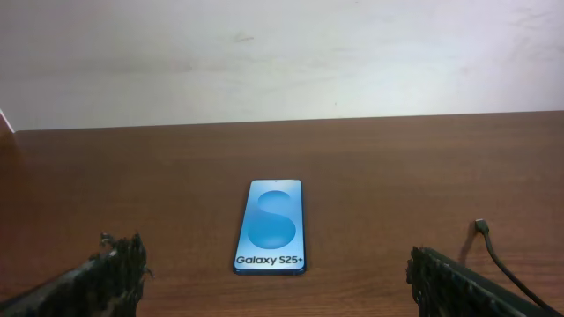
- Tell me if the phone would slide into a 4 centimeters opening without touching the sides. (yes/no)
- no
